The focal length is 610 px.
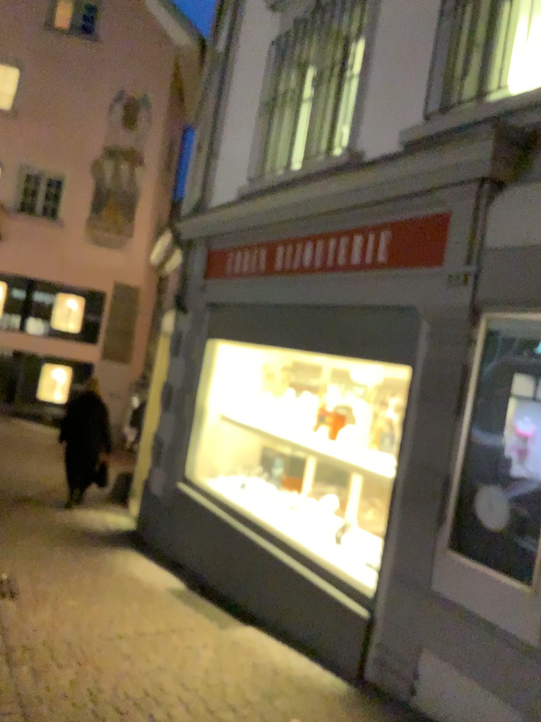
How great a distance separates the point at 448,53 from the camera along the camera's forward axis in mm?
3398

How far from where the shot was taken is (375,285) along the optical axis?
358 cm

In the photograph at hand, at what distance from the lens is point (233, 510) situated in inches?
191

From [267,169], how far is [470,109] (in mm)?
1968

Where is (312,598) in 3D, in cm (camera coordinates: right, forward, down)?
(25, 357, 143)

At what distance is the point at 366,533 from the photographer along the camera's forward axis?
4160 millimetres

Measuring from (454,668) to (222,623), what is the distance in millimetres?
1631

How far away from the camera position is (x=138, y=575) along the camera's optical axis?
183 inches

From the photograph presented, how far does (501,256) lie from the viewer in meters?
2.79

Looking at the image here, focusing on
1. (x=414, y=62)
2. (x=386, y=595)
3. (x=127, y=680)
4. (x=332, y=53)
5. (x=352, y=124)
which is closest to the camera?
(x=127, y=680)

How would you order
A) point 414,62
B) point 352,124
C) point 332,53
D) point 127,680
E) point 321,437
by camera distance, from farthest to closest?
point 321,437 → point 332,53 → point 352,124 → point 414,62 → point 127,680

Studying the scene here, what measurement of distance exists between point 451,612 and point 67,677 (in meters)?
1.78

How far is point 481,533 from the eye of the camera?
2740 millimetres

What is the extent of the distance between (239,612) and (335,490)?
1.09 meters

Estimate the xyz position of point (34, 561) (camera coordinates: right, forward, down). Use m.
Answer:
(-1.73, 4.47, 1.53)

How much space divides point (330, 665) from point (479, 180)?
2.65 meters

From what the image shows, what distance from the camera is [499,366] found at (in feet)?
9.12

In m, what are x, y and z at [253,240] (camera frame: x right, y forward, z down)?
(-0.13, 4.89, -0.91)

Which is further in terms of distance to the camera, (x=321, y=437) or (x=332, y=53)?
(x=321, y=437)

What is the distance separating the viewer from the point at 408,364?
330 cm

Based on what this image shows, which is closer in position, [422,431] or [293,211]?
[422,431]

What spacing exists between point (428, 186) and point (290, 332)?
1569 millimetres

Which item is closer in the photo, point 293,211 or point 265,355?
point 293,211
